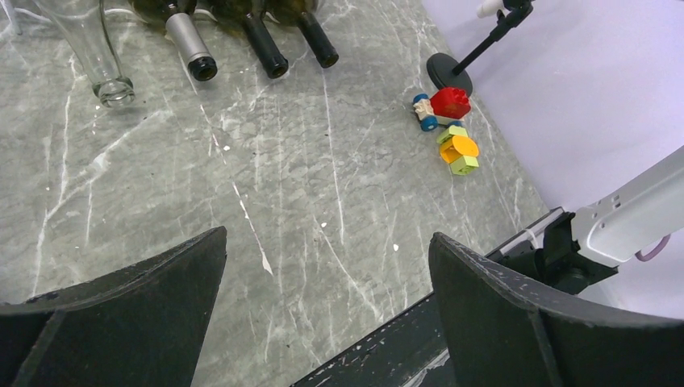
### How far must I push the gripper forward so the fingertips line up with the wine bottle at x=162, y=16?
30.4 centimetres

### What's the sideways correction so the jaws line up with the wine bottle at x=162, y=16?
left 19.0 centimetres

